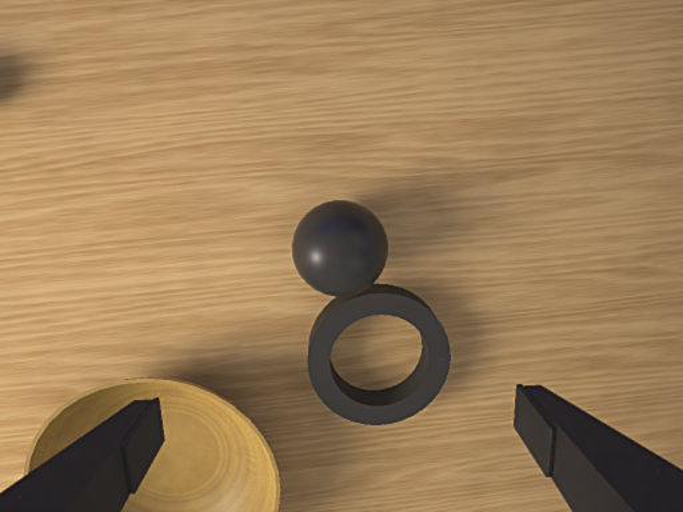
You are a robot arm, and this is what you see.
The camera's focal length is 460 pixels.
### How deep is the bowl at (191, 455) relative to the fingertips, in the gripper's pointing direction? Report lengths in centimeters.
23.3

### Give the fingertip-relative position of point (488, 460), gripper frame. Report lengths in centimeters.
right: 13.6, down: 20.6, forward: 24.5

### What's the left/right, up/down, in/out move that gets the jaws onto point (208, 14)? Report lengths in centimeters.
left: 8.4, up: 15.1, forward: 23.8

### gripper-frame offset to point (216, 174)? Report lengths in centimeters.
left: 8.5, up: 4.5, forward: 23.8

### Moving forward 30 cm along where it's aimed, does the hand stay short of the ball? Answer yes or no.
No.

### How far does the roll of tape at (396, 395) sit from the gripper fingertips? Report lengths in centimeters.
26.6

